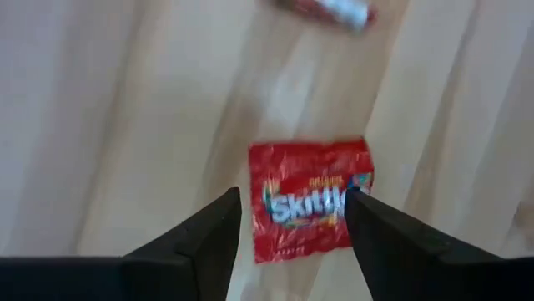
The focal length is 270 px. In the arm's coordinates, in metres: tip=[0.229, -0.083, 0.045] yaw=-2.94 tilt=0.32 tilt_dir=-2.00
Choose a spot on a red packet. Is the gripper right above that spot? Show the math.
Red packet: at (304, 172)
Where the gripper would land: (273, 180)
Gap right in the image: about 0.018 m
Gap up in the image: about 0.003 m
Image right, in the arm's axes = (cos(yaw), sin(yaw)) = (cos(-2.94), sin(-2.94)) = (-0.980, -0.200)
Image up, in the arm's axes = (-sin(yaw), cos(yaw)) = (0.200, -0.980)
Move = gap right * image right + gap up * image up = 0.018 * (-0.980, -0.200) + 0.003 * (0.200, -0.980) = (-0.017, -0.007) m
Target = tip + move = (0.229, -0.083) + (-0.017, -0.007) = (0.212, -0.090) m
Length of the move = sqrt((-0.017)^2 + (-0.007)^2) = 0.018 m
Lined up (within 0.02 m)? 0.018 < 0.02, so yes
